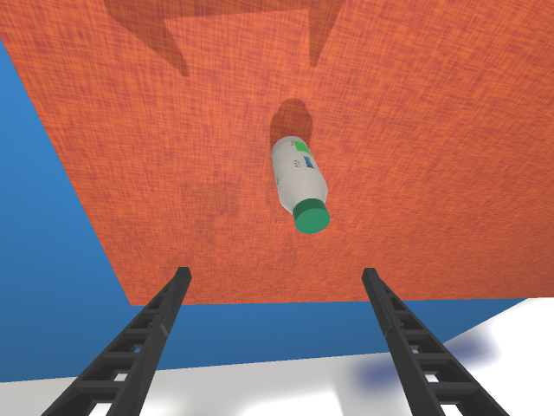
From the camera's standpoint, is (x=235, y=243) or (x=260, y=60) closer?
(x=260, y=60)

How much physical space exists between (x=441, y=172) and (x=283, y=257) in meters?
0.291

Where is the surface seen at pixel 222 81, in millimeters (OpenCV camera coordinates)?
(-53, -124, 213)

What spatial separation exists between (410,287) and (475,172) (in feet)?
1.164

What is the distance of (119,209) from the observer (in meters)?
0.297

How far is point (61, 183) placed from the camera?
1208mm

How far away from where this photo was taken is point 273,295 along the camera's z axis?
1.658 ft

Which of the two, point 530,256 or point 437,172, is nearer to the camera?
point 437,172

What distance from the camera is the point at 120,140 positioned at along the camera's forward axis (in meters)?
0.238

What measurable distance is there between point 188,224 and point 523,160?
1.693ft

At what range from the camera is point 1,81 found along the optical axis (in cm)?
88.6

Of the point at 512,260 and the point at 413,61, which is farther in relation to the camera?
the point at 512,260

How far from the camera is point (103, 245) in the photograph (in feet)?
1.112

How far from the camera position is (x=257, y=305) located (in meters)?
2.441

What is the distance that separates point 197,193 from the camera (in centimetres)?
29.5

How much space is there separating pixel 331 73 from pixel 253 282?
1.295ft

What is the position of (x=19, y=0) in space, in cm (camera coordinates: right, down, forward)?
(-19.5, -15.7, 16.3)

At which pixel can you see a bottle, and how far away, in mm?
(300,185), 189 mm
